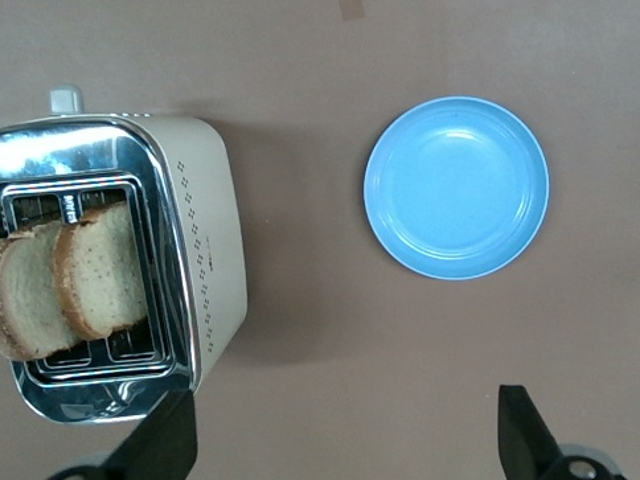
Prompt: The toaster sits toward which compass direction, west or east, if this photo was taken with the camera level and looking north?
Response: west

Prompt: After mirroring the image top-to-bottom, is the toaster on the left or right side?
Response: left

